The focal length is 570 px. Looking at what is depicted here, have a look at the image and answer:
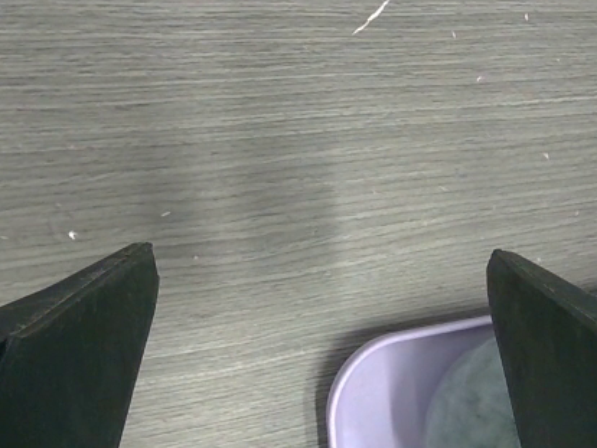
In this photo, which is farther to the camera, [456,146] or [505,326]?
[456,146]

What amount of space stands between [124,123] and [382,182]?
114 mm

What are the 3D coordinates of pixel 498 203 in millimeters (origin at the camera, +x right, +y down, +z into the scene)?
(99, -10, 274)

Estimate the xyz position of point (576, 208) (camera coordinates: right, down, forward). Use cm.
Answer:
(14.4, -0.8, 28.6)

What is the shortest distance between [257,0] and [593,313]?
0.193m

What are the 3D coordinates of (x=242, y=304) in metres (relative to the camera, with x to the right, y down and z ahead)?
(-0.023, 0.034, 0.246)

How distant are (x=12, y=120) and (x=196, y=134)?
6.9 cm

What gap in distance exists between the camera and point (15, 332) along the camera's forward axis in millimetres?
90

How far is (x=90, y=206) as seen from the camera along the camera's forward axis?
22.8 cm

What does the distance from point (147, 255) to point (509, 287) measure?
8.9 centimetres

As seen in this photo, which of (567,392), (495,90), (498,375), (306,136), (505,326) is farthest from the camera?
(495,90)

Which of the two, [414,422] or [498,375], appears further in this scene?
[414,422]

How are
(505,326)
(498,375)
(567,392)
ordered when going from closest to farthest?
(567,392) → (505,326) → (498,375)

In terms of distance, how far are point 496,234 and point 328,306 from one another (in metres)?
0.092

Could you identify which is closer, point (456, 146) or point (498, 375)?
point (498, 375)

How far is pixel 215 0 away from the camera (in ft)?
0.768

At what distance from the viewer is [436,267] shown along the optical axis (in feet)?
0.879

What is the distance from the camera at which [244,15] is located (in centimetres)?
23.8

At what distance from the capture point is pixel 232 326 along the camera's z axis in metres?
0.246

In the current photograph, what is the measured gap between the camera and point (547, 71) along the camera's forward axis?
27.6 centimetres

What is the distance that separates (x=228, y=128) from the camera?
239mm

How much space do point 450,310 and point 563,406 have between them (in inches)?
6.76

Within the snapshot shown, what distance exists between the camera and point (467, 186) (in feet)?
0.883
